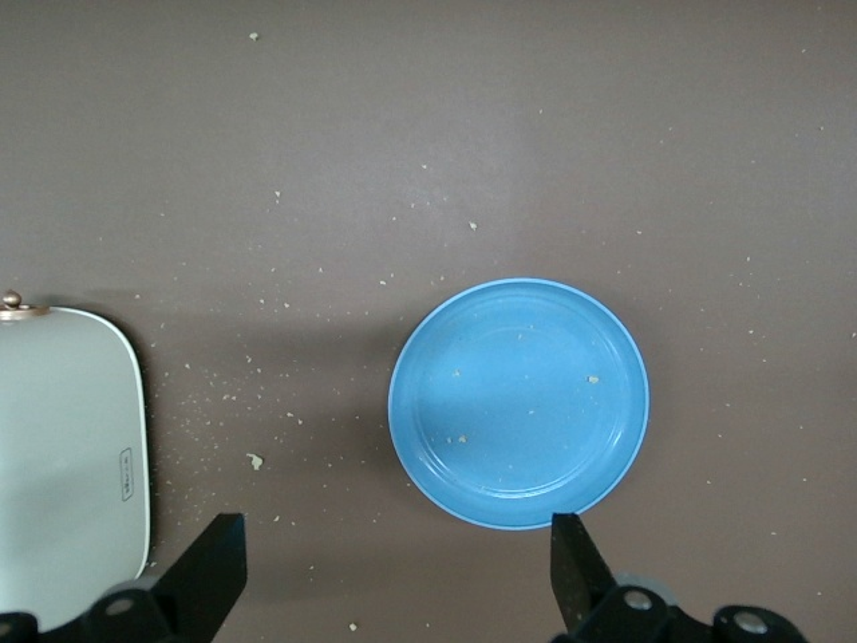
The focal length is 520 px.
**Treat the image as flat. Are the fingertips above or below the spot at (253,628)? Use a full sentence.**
The fingertips appear above the spot at (253,628) in the image.

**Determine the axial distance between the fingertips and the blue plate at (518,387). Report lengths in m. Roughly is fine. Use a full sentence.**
The forward offset of the blue plate at (518,387) from the gripper's fingertips along the gripper's pointing direction is 0.25 m.

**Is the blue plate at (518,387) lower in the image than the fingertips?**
No.

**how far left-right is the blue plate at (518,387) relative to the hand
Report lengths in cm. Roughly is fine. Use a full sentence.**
Relative to the jaws, the side-to-side position of the blue plate at (518,387) is 8 cm right.

